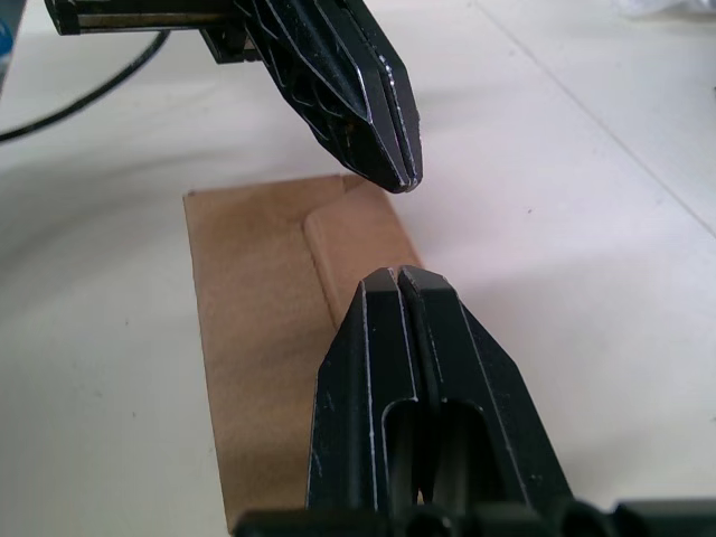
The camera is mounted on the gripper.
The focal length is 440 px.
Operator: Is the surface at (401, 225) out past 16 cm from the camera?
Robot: no
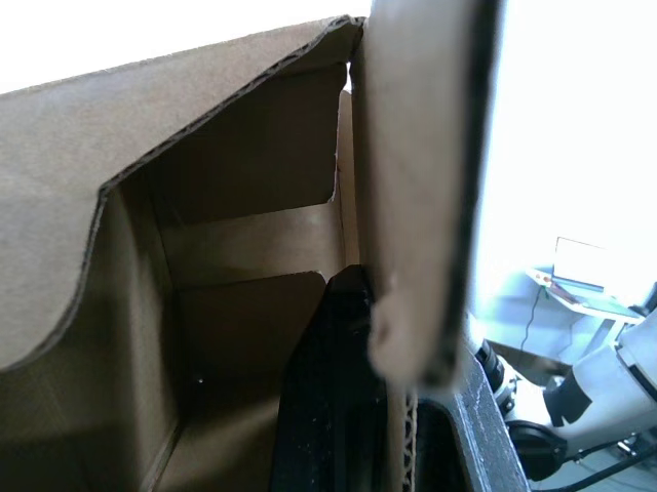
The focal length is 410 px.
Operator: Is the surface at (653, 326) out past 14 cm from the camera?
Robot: yes
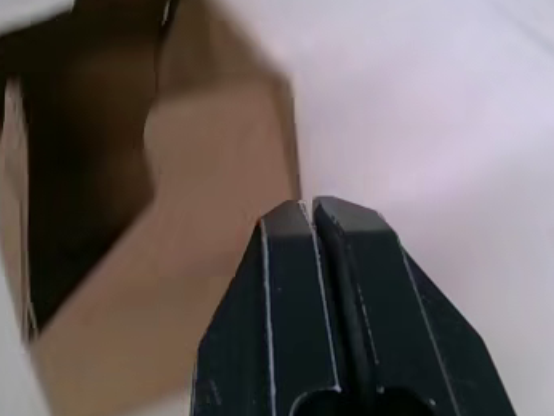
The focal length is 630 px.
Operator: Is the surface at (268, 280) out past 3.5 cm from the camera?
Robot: yes
